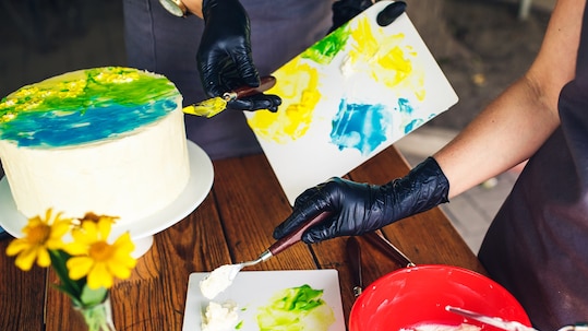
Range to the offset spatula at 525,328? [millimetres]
985
